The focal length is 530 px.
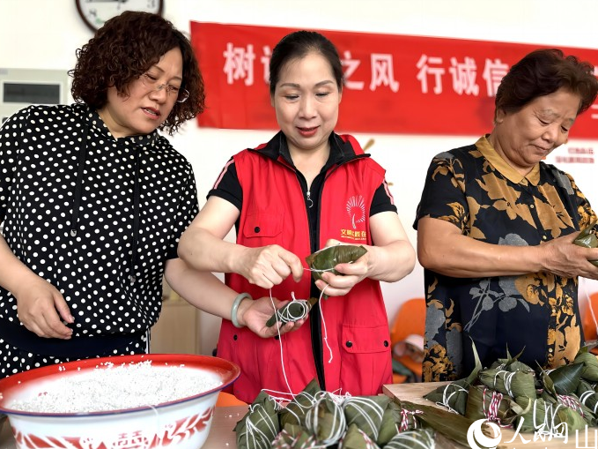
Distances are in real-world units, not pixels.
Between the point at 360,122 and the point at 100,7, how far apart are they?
173 centimetres

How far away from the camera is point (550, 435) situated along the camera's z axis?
1.13 m

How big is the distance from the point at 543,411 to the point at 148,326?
100cm

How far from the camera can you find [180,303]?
3080 mm

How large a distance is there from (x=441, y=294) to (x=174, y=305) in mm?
1852

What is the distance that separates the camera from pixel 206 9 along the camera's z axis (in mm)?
3265

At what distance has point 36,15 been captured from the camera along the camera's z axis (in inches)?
122

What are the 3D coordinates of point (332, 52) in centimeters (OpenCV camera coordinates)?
(9, -45, 141)

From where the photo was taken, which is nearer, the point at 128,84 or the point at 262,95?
the point at 128,84

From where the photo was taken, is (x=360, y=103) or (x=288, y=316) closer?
(x=288, y=316)

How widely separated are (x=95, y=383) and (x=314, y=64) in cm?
90

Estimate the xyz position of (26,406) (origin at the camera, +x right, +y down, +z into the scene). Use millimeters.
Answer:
(-487, 324, 955)

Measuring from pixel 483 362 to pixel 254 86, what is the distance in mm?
2275

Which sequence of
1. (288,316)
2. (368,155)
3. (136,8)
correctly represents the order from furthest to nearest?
(136,8) → (368,155) → (288,316)

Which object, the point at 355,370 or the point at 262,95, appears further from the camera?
the point at 262,95

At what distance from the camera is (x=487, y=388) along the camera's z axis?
124 centimetres

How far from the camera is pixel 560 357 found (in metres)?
1.57

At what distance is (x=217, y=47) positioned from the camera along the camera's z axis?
10.6 ft

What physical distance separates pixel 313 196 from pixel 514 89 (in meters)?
0.72

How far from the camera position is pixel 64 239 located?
4.51 ft

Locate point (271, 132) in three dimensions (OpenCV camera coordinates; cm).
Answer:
(-17, -58, 335)

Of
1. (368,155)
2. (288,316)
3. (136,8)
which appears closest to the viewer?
(288,316)

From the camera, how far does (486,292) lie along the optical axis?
1574mm
